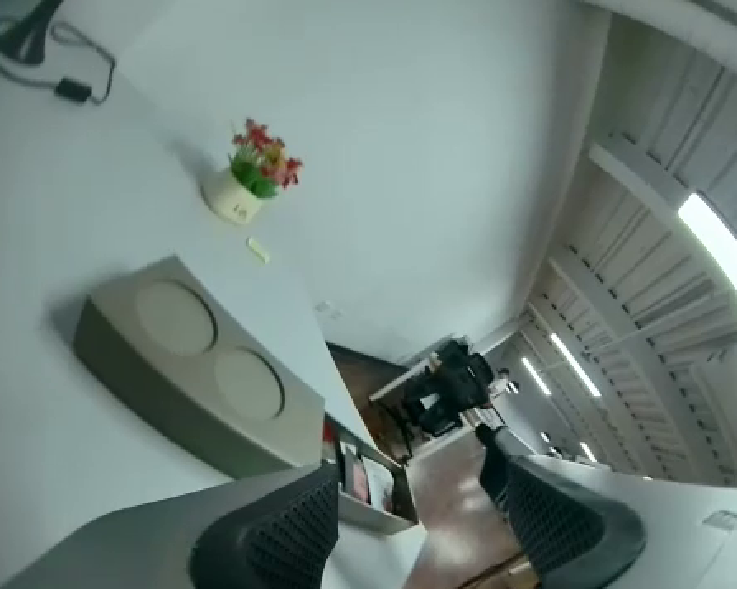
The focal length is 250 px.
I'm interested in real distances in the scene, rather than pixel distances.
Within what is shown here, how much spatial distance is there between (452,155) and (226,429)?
4.701 feet

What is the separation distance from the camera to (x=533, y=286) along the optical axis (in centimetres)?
324.1

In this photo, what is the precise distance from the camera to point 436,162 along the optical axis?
1.207m

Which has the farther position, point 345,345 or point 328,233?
point 345,345

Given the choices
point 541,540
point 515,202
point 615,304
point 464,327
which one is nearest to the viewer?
point 541,540

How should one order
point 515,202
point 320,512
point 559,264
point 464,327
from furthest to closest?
point 464,327
point 559,264
point 515,202
point 320,512

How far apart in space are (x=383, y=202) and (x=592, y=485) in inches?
53.70

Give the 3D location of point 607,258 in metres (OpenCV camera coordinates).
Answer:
(2.428, -0.478, 1.881)

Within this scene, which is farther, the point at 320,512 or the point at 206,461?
the point at 206,461

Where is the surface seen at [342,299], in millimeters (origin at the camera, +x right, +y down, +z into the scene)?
(-188, 34, 1794)

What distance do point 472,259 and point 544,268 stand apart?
159.4 cm

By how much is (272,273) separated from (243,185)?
0.648ft

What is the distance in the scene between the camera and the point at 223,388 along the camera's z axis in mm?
198

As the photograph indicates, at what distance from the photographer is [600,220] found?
177.9 cm

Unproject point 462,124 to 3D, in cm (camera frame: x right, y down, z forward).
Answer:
(42.1, -85.0, 106.7)

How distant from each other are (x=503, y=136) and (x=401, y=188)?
666 mm

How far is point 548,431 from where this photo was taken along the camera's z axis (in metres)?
2.774

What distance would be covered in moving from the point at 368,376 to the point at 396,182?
192.9cm

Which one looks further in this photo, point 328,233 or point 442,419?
point 442,419

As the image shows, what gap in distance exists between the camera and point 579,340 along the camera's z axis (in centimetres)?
287.7

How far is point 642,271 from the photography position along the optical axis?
148.1 cm

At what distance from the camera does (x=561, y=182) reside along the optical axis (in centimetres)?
162.9

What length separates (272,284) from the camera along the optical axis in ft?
1.780
